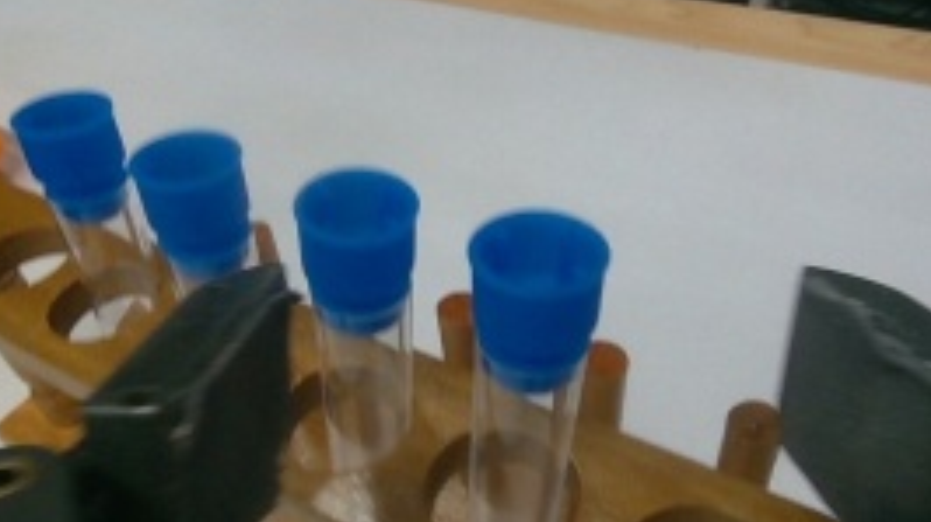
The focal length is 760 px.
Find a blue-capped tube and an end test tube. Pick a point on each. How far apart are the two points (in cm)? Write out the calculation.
Blue-capped tube: pixel (61, 127), depth ≈ 12.9 cm
End test tube: pixel (537, 250), depth ≈ 7.9 cm
Difference in the image plane ≈ 7.9 cm
Depth difference = 12.9 - 7.9 = 5.0 cm
Distance = sqrt(difference in the image plane^2 + depth difference^2) = sqrt(7.9^2 + 5.0^2) = 9.3 cm
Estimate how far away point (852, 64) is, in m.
0.39
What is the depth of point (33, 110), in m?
0.13
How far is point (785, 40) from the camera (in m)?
0.42
